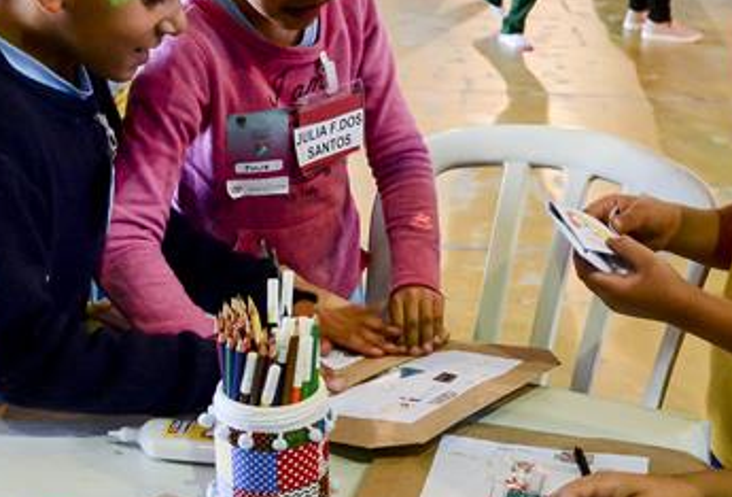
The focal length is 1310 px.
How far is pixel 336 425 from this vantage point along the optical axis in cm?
132

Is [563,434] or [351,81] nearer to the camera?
[563,434]

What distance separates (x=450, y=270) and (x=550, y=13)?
3022 millimetres

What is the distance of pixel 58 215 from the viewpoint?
1.36 metres

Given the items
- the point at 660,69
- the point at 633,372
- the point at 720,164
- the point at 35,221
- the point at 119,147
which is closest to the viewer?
the point at 35,221

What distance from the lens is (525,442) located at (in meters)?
1.33

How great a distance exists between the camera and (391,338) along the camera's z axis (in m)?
1.54

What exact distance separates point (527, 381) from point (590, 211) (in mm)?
395

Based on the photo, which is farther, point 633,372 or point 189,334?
point 633,372

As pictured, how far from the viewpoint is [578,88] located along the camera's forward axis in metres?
5.07

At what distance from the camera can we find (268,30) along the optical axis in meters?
1.64

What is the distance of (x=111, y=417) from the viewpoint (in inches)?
53.3

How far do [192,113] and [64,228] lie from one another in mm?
257

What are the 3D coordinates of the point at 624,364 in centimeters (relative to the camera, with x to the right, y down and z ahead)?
(60, 27, 303)

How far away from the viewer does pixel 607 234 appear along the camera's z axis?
154cm

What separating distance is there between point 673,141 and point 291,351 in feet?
11.7

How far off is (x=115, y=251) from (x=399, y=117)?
1.83ft

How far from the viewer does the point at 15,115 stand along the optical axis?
1.31m

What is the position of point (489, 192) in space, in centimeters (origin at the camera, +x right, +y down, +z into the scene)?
(38, -17, 402)

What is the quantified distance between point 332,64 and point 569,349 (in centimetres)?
156

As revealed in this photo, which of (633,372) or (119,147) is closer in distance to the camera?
(119,147)

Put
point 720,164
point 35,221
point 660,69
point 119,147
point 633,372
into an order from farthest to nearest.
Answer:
point 660,69 → point 720,164 → point 633,372 → point 119,147 → point 35,221

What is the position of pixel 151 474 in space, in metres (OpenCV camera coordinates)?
(-0.21, 0.22, 1.26)
